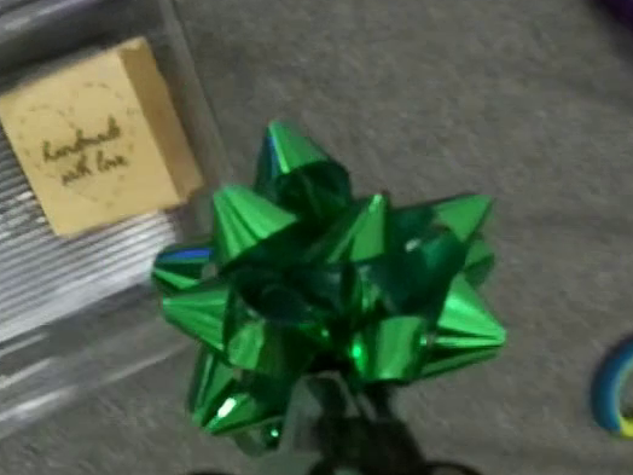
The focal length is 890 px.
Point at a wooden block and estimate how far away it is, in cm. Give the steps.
Position in the image: (89, 117)
Opposite edges: (68, 66), (128, 217)
Size in pixels = sqrt((128 - 68)^2 + (217 - 66)^2) = 162 px
Physical size ≈ 5.1 cm
Distance = focal length * physical size / size in pixels = 890 * 5.1 / 162 = 28.0 cm
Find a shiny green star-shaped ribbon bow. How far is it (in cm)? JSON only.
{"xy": [331, 281], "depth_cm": 15.7}
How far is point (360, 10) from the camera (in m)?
0.331
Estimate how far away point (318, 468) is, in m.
0.131
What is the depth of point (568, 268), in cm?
37.6
